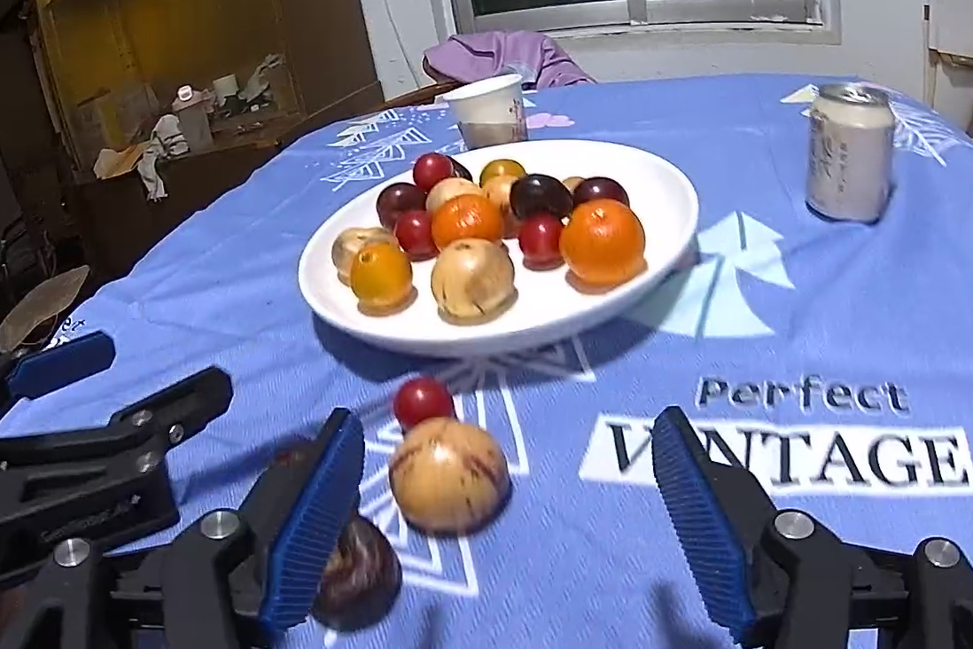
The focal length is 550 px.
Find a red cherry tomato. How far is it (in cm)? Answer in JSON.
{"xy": [423, 401], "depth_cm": 23.0}
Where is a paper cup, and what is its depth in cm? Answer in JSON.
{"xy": [487, 108], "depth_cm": 45.5}
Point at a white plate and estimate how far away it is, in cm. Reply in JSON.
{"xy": [648, 197], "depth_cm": 36.3}
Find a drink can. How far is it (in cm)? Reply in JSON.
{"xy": [850, 152], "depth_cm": 30.4}
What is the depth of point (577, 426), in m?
0.230
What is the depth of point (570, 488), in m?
0.201
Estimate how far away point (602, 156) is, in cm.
41.3
